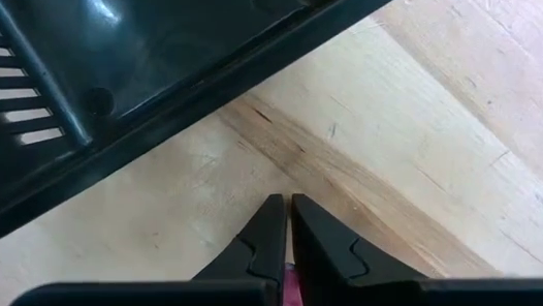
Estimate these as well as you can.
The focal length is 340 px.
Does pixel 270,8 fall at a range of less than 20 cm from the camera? Yes
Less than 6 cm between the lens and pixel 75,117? No
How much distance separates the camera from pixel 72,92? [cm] Measured from the camera, pixel 72,92 is 10.7 cm away.
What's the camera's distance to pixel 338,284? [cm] Relative to the camera, pixel 338,284 sits at a depth of 6.3 cm.
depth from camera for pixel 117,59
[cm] In camera coordinates, pixel 117,59 has a depth of 10.6 cm.
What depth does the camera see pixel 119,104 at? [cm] The camera is separated from pixel 119,104 by 10.8 cm.
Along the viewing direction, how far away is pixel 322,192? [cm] Pixel 322,192 appears at a camera distance of 11.3 cm.
